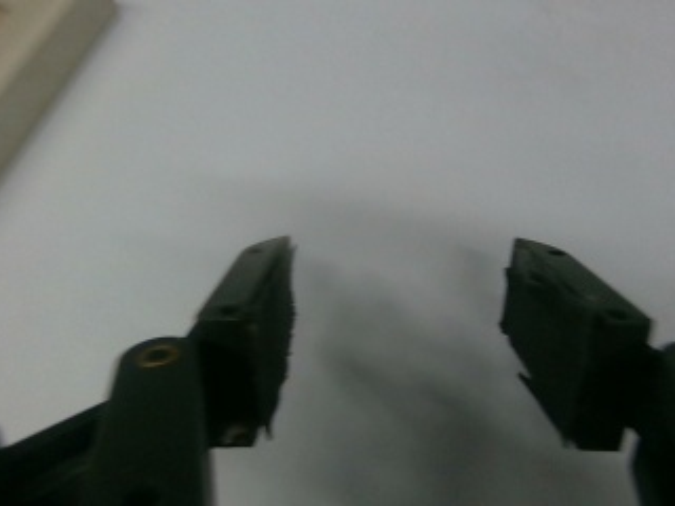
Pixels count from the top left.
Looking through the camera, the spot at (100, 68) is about 18.8 cm away.
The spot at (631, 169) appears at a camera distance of 14.2 cm.
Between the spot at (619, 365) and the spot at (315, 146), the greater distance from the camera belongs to the spot at (315, 146).
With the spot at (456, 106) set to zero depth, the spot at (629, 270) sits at -3.5 cm.
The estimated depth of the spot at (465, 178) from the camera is 14.7 cm.
